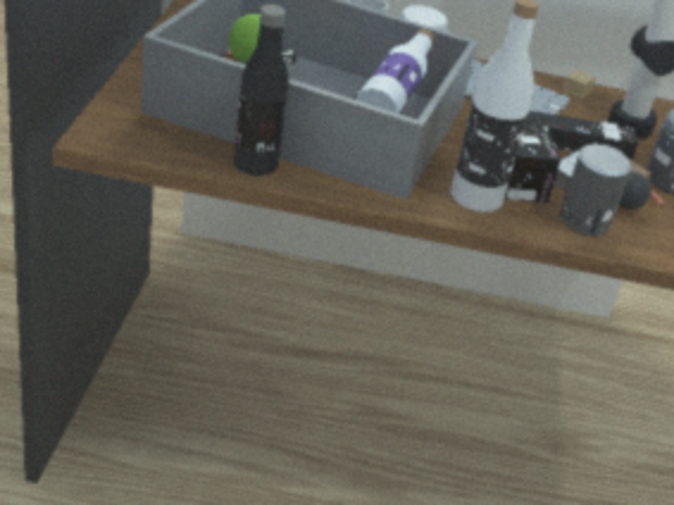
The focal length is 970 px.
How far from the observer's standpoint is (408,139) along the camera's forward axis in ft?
4.195

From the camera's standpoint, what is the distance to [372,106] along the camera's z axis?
1.281m

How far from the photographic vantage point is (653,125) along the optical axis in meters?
1.550

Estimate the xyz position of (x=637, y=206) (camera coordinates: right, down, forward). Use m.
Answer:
(0.431, -0.065, 1.362)

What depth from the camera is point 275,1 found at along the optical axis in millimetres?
1568

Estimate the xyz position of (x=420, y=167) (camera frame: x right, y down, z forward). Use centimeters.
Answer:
(11.6, -11.8, 135.6)

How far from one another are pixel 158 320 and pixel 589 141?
0.987m

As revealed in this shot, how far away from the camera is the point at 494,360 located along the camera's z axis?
2074mm

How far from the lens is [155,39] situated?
134.0 cm

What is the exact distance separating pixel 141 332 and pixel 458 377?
63.9 cm

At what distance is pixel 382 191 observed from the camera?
1.341 meters

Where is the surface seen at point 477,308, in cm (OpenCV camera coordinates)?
(31.7, 12.7, 220.0)

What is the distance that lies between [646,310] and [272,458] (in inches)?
38.82

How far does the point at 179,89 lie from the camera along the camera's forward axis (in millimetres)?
1368

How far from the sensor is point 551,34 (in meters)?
1.834
